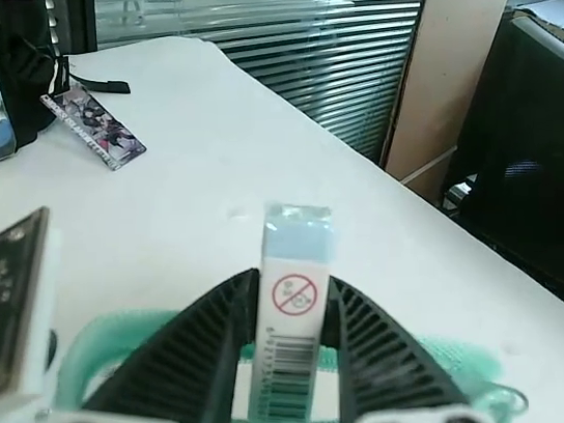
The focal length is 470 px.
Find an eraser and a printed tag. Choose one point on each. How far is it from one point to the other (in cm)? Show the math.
Eraser: at (293, 274), depth ≈ 11.9 cm
Printed tag: at (93, 124), depth ≈ 45.5 cm
Offset across the image ≈ 22.7 cm
Depth offset = 45.5 − 11.9 = 33.6 cm
Straight-line distance = √(offset across the image² + depth offset²) = √(22.7² + 33.6²) = 40.5 cm
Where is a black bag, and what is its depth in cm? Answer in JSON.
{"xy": [6, 57], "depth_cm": 38.9}
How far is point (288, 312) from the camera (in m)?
0.123
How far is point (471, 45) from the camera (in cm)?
123.6
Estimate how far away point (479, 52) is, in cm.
128.8
